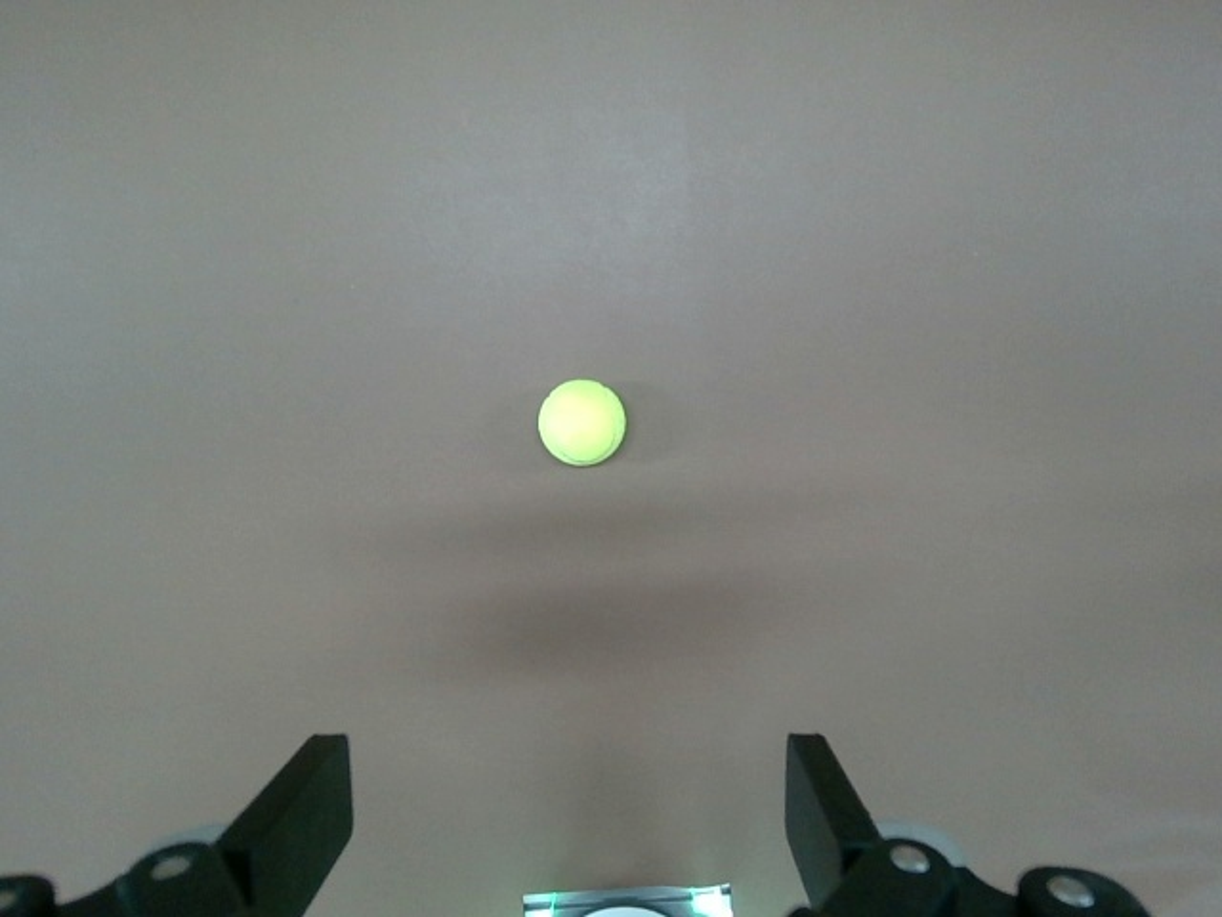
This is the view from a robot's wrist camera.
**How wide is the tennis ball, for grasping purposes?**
approx. 0.068 m

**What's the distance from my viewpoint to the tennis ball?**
approx. 0.543 m

